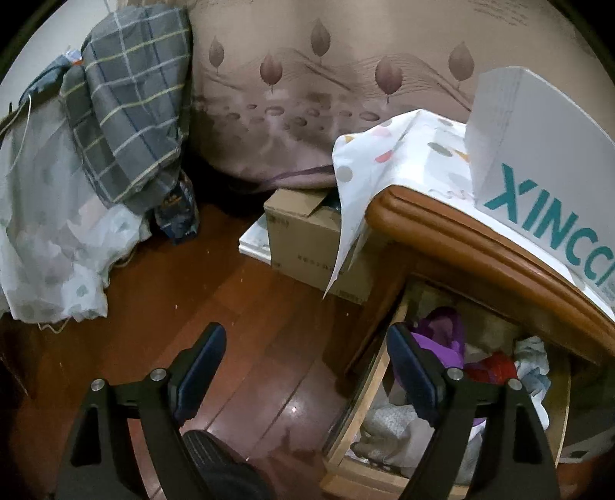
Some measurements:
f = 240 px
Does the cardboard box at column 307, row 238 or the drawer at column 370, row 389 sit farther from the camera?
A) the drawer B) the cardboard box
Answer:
B)
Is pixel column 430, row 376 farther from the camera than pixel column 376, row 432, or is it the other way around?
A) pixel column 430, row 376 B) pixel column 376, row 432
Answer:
B)
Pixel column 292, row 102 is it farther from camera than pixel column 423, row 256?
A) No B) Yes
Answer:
B)
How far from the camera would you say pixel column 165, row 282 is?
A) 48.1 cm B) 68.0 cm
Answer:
B)
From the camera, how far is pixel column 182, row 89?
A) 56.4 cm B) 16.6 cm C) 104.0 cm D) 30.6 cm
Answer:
A)
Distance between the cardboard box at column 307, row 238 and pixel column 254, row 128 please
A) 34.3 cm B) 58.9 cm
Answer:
A)
